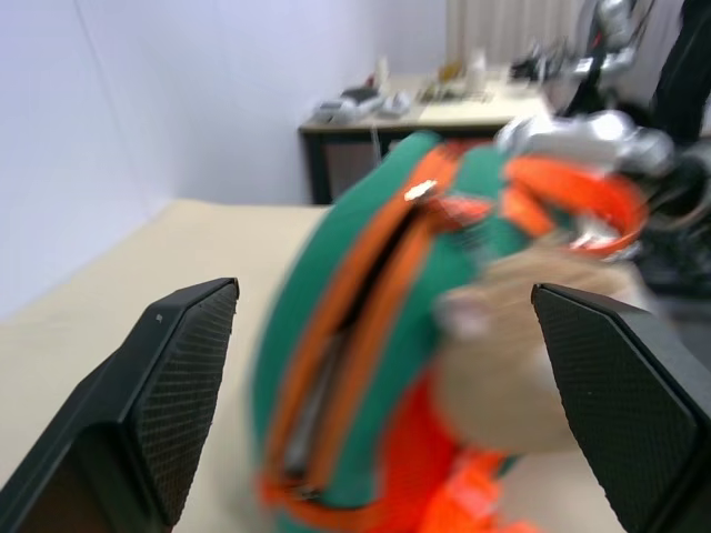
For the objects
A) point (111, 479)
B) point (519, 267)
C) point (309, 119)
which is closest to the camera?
point (111, 479)

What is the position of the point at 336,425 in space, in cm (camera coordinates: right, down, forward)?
(-0.8, 6.8, 18.9)

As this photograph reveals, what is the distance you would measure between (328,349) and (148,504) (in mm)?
127

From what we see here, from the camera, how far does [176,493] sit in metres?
0.070

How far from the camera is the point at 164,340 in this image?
0.068m

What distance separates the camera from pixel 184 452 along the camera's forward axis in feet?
0.238

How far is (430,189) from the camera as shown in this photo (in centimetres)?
19.1

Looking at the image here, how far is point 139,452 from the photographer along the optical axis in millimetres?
60

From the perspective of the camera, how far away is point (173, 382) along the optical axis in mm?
69

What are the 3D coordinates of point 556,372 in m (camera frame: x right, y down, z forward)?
(0.044, 0.023, 0.096)

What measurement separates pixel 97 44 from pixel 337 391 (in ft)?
2.297

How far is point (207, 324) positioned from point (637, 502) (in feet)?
0.257

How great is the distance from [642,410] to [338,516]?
0.177 metres

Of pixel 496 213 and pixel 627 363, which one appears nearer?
pixel 627 363

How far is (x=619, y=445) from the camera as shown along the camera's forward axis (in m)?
0.072

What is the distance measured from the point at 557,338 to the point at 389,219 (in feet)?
0.334

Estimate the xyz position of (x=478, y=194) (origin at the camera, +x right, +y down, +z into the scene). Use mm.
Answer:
(58, -35, 207)

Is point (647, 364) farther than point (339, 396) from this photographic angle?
No

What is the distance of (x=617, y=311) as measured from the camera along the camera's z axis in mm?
76

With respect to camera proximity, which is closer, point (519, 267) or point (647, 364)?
point (647, 364)

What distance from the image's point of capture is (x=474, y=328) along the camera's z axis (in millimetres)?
153

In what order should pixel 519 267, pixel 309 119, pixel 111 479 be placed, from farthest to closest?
pixel 309 119 > pixel 519 267 > pixel 111 479

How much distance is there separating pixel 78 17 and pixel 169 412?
2.458 ft
